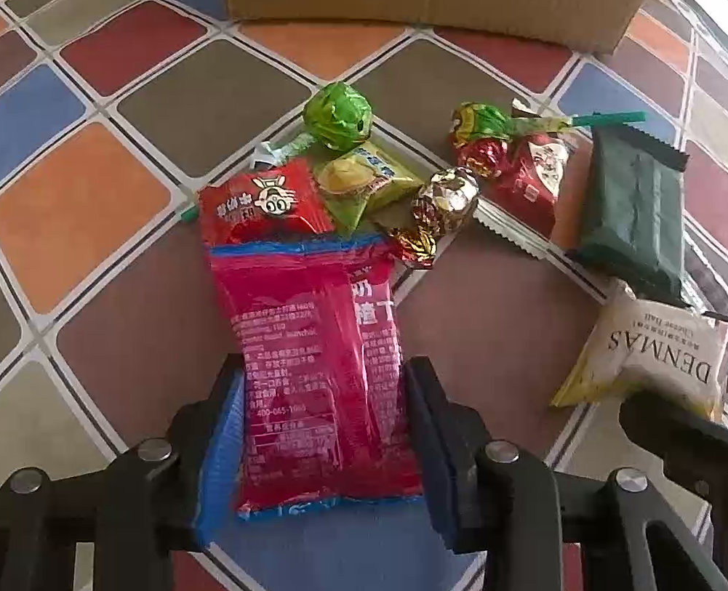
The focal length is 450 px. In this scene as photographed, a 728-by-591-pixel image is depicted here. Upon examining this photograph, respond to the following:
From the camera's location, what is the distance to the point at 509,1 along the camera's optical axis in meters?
0.182

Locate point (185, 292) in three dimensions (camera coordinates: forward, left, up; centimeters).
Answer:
(13.4, 5.6, 0.0)

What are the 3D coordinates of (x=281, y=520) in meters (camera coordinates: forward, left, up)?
(0.110, 0.021, -0.062)

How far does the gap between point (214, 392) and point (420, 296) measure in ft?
0.235

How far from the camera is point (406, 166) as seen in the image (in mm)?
163

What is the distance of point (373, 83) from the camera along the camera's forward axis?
0.592ft

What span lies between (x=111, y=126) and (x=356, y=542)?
18.1cm

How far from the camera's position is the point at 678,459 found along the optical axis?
92mm

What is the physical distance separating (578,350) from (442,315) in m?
0.050

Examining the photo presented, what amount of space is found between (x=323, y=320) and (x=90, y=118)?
5.70 inches

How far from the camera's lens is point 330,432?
4.23 inches

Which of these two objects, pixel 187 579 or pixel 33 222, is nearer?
pixel 187 579

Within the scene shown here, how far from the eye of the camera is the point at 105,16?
193mm

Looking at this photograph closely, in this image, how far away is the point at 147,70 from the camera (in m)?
0.174

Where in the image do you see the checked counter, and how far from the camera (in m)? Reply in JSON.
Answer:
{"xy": [42, 211], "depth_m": 0.139}

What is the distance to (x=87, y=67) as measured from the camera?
17.3 centimetres

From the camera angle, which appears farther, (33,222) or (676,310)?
(33,222)

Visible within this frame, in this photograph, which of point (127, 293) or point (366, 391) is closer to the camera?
point (366, 391)
